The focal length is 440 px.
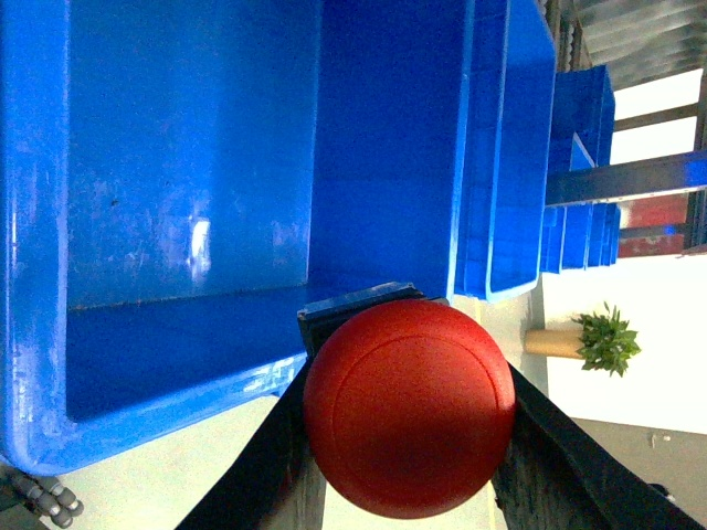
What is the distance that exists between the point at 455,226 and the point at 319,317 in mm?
333

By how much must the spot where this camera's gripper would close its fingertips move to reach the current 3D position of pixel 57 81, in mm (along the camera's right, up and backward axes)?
(-95, 77, -26)

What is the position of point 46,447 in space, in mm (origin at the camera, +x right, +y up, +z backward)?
(-93, -54, -133)

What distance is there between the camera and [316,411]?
74 mm

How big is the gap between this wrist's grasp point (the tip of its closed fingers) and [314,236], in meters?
0.39

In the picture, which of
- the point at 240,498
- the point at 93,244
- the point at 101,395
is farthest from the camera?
the point at 93,244

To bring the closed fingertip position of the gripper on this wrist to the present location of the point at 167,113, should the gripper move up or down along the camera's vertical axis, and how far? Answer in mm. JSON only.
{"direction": "up", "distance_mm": 147}

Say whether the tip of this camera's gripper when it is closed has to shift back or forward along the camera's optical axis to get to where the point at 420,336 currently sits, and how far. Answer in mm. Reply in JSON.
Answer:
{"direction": "back", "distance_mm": 27}

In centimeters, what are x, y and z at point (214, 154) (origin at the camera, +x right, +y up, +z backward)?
(-12.1, 10.3, -38.6)

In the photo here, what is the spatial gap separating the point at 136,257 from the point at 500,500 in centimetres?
32.0

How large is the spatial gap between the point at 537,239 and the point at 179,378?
2.273 ft

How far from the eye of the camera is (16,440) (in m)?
0.13

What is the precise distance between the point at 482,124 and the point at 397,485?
19.57 inches

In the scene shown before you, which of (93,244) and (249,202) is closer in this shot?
(93,244)

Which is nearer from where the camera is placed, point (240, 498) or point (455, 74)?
point (240, 498)

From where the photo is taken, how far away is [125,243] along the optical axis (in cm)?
32.4

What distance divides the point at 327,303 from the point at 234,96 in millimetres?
355

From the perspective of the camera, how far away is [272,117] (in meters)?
0.44

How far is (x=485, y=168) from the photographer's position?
20.12 inches

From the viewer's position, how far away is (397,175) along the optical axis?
434 mm

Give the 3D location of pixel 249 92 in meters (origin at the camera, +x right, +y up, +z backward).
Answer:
(-0.098, 0.168, -0.414)

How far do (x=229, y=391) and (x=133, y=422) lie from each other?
0.159ft

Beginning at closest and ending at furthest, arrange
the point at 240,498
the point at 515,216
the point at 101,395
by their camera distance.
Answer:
the point at 240,498, the point at 101,395, the point at 515,216

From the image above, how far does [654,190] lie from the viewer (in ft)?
2.51

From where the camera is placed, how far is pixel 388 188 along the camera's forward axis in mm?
440

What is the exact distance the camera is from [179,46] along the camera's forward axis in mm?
355

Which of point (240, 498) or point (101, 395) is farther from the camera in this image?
point (101, 395)
